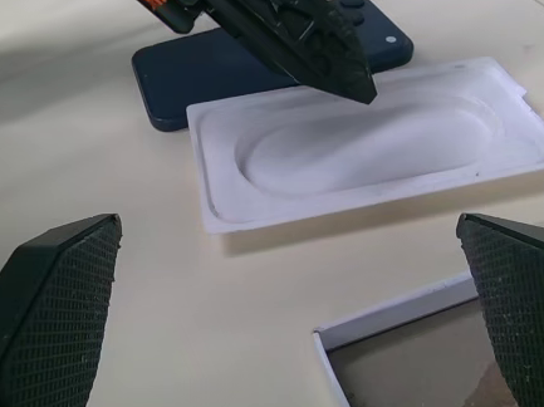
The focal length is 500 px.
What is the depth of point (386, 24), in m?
0.297
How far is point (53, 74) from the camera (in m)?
0.314
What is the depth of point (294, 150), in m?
0.242
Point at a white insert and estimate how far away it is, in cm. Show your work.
Pixel: (292, 153)
Endpoints: (199, 170), (534, 113)
Size in pixels = sqrt((534 - 199)^2 + (170 - 113)^2) = 340 px
Real size: about 16.8 cm
Depth = focal length * real size / size in pixels = 500 * 16.8 / 340 = 24.7 cm
